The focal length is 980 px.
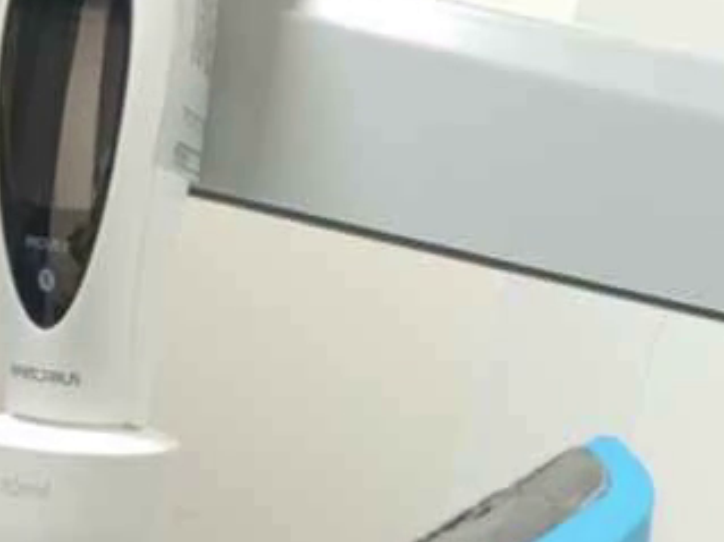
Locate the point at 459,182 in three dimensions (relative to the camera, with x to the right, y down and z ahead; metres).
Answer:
(0.019, -0.018, 0.196)

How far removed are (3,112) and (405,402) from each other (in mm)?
886

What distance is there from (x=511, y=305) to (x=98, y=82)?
0.318 m

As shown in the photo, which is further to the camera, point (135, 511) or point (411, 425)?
point (411, 425)

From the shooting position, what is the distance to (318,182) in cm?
20.2

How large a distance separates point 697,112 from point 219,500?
38.93 inches

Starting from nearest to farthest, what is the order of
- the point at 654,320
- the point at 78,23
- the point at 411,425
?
1. the point at 78,23
2. the point at 654,320
3. the point at 411,425

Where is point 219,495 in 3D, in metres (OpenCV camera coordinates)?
(-0.156, 0.249, 1.108)

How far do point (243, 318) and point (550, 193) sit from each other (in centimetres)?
91.1

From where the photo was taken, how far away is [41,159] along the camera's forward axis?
0.180m

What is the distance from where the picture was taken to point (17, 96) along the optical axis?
7.09 inches

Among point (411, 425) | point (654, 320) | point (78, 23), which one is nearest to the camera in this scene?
point (78, 23)

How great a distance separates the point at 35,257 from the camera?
18.0cm

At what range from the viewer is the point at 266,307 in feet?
3.536

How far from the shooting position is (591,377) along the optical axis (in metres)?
0.372

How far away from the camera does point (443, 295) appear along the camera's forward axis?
3.360ft

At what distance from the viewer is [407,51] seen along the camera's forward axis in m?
0.200

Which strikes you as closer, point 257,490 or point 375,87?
point 375,87

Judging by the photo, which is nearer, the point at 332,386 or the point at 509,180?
the point at 509,180

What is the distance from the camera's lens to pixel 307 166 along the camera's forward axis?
0.202 meters

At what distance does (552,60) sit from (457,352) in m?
0.842

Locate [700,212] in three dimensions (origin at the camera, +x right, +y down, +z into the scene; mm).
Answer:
(65, -12, 186)
